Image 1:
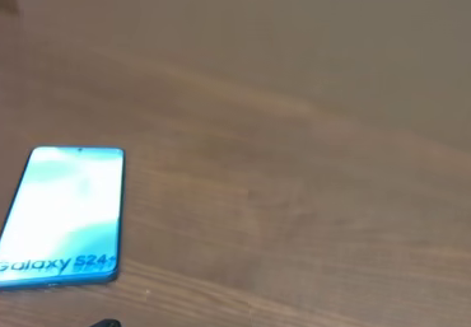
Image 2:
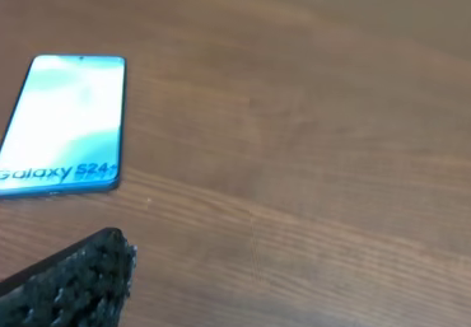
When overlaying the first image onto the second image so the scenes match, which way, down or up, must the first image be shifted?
up
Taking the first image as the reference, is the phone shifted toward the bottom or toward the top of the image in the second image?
toward the top
